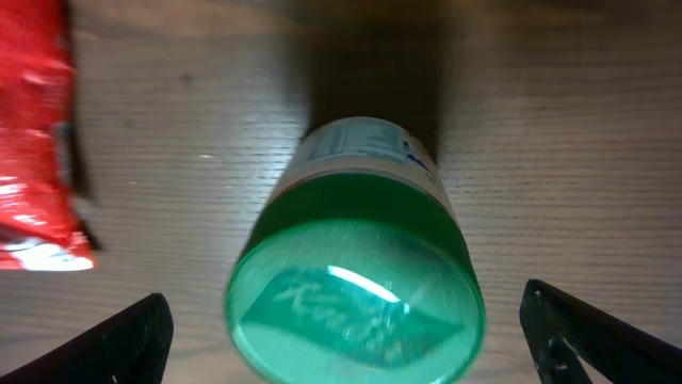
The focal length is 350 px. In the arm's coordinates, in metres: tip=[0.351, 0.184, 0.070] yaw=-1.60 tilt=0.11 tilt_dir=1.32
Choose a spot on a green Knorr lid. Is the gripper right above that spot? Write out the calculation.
Green Knorr lid: at (354, 300)
Spot straight below the gripper: (337, 317)
Offset right in the image ≈ 0.006 m
Offset up in the image ≈ 0.014 m
Image right, in the arm's axes = (cos(yaw), sin(yaw)) = (cos(-1.60), sin(-1.60)) = (-0.029, -1.000)
Image up, in the arm's axes = (-sin(yaw), cos(yaw)) = (1.000, -0.029)
Move = offset right · image right + offset up · image up = 0.006 · (-0.029, -1.000) + 0.014 · (1.000, -0.029) = (0.014, -0.006) m
Target = tip + move = (0.351, 0.184) + (0.014, -0.006) = (0.365, 0.178) m
Distance to move = √(0.014² + (-0.006)²) = 0.015 m
Lined up (within 0.02 m)? 0.015 < 0.02, so yes
